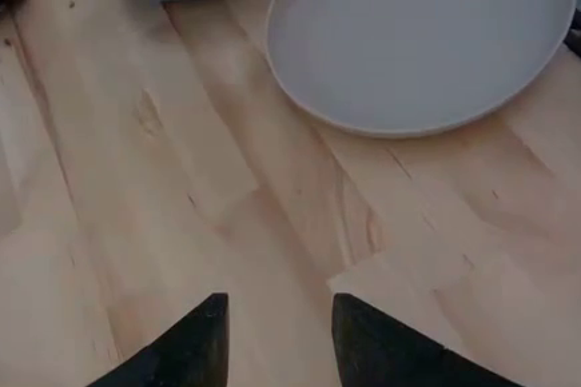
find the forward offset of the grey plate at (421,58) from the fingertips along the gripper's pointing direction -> About 21.3cm.
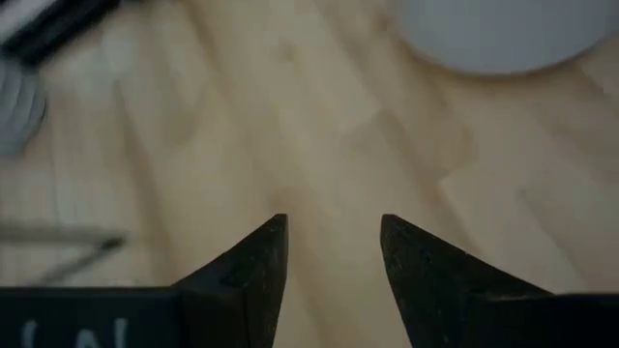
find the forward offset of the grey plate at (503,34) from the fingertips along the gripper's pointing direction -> About 19.5cm.
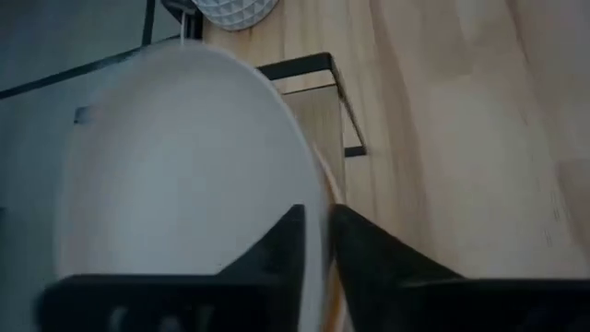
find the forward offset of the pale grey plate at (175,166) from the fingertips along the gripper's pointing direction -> About 4.9cm.
